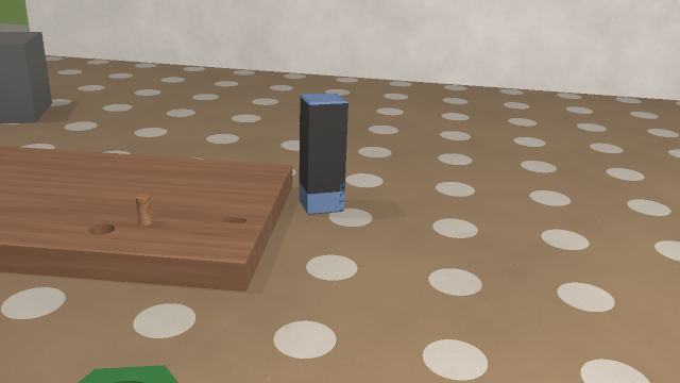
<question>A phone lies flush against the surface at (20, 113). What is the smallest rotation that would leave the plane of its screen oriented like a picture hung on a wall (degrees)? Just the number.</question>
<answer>0</answer>
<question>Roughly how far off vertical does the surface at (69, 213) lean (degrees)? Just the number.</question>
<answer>90</answer>
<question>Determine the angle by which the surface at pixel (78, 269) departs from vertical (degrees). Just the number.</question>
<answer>0</answer>
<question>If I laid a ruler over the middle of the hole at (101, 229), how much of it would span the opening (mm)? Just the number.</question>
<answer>10</answer>
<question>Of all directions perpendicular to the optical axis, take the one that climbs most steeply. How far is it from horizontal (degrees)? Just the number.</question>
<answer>67</answer>
